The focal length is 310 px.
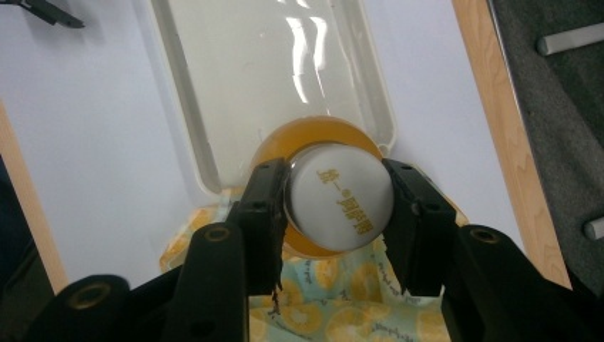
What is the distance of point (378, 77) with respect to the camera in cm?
32.3

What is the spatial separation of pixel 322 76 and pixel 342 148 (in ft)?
0.873

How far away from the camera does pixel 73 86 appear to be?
0.960 feet

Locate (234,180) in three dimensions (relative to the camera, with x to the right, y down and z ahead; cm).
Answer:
(-6.9, 0.9, 32.1)

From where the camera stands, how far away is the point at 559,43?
115.3cm

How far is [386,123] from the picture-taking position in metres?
0.329

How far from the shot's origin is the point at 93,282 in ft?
0.193

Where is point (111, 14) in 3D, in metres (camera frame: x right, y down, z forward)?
(-0.185, -0.153, 0.300)

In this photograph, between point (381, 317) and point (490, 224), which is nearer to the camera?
point (381, 317)

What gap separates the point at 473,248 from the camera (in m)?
0.066

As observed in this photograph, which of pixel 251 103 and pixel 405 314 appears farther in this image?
pixel 251 103

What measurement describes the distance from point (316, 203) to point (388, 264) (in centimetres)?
23.4

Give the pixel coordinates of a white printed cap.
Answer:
(339, 197)

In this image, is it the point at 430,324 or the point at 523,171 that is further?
the point at 523,171

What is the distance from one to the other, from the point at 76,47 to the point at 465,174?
44.4 cm

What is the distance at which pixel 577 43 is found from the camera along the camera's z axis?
117.3cm

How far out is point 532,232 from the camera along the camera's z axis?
1.401 feet

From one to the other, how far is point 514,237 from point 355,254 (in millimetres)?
227
